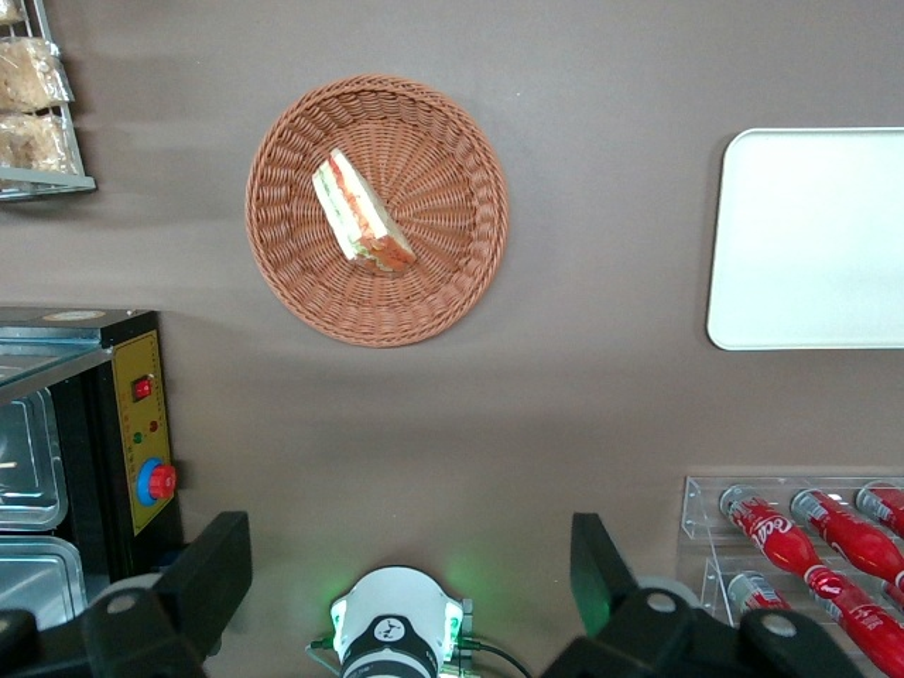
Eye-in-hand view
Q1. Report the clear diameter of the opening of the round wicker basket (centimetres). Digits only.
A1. 27.5

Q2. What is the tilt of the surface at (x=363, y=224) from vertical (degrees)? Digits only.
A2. 51

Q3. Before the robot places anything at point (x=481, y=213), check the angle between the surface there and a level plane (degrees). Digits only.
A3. 43

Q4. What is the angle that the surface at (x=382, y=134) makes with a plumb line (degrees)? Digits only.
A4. 87

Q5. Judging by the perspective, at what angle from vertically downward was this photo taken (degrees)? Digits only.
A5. 13

